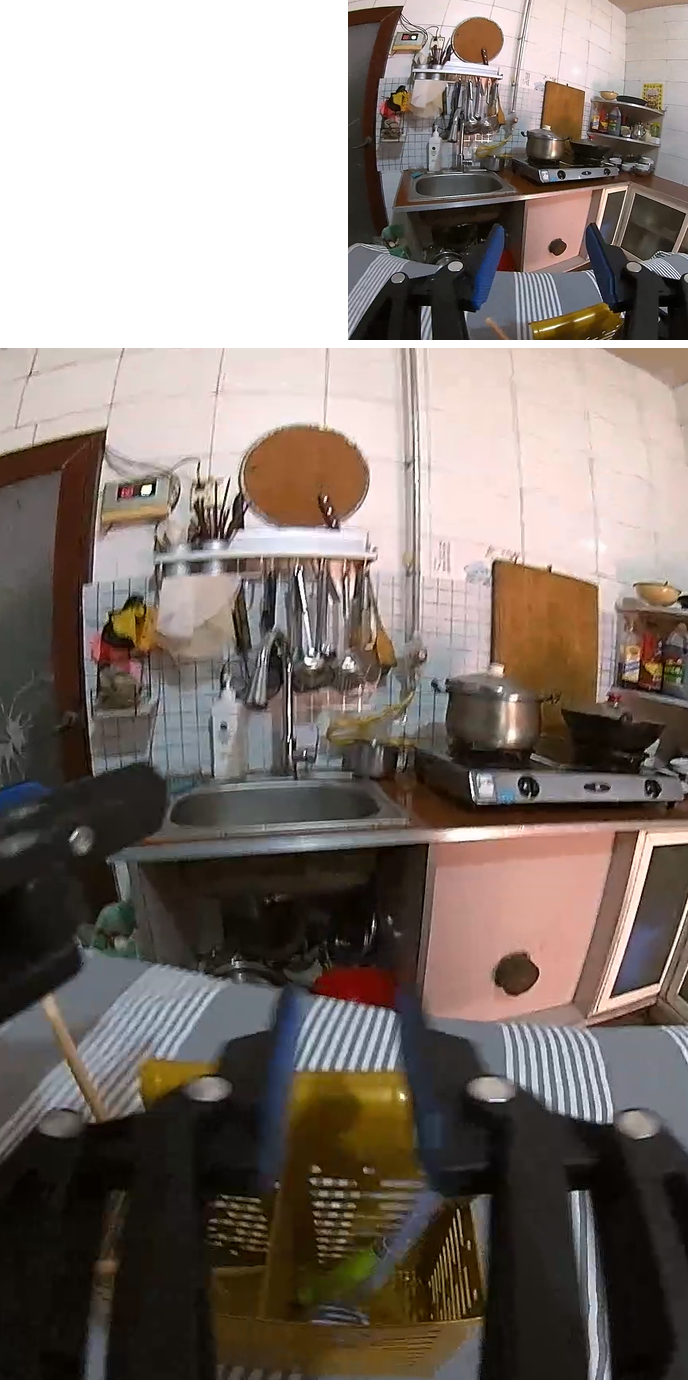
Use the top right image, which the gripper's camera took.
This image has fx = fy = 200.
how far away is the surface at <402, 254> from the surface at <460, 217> Approx. 43.3 cm.
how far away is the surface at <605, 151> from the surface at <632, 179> Approx. 35.6 cm.
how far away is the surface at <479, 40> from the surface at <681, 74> Approx. 181.2 cm.
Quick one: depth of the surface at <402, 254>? Approx. 89.2 cm.
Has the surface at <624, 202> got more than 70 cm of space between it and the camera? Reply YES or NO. YES.
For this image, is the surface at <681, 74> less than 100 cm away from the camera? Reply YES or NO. NO.
